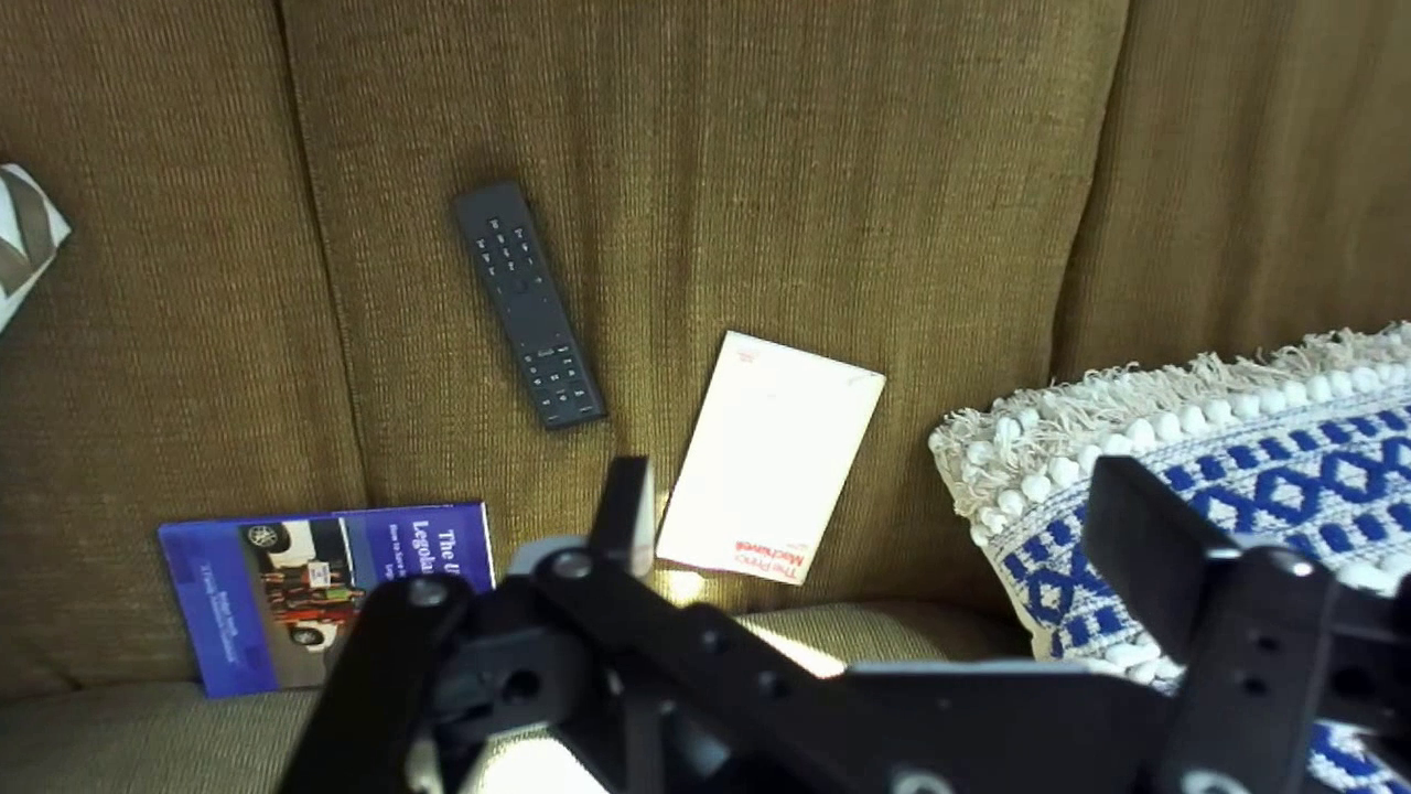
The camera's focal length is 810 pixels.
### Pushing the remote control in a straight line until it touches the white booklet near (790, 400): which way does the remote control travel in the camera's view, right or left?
Right.

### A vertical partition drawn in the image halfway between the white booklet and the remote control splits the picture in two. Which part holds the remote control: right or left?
Left.

